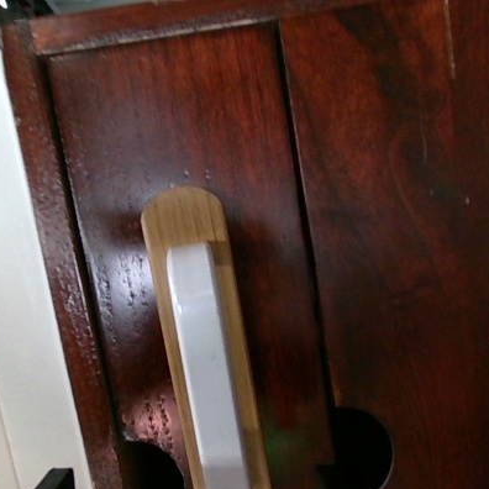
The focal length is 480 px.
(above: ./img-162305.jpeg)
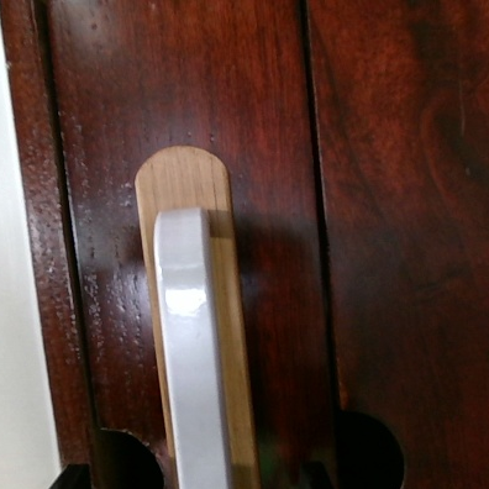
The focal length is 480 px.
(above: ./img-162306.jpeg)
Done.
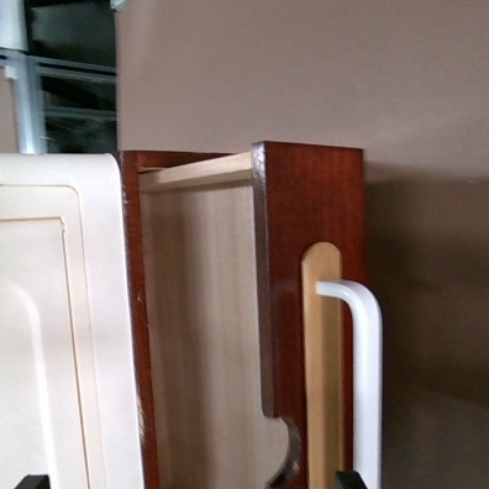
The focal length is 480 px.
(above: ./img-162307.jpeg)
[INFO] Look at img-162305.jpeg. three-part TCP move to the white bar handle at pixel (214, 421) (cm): right: 0.9, up: 1.9, back: 1.6
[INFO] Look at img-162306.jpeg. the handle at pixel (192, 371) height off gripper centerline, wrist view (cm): up: 4.1
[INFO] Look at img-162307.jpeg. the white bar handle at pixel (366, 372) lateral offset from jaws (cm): right: 8.5
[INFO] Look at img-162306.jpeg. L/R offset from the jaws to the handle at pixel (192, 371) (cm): right: 0.4
